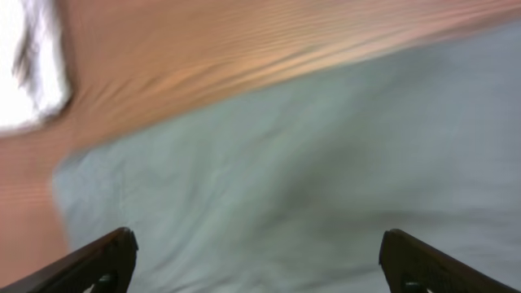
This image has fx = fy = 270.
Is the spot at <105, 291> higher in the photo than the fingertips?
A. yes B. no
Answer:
B.
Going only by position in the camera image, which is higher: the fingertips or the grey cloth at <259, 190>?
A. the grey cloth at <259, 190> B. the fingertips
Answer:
A.
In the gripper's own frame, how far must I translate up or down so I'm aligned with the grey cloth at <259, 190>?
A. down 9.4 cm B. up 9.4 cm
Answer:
A.
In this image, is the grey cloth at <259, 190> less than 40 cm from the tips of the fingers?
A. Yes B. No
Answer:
A.
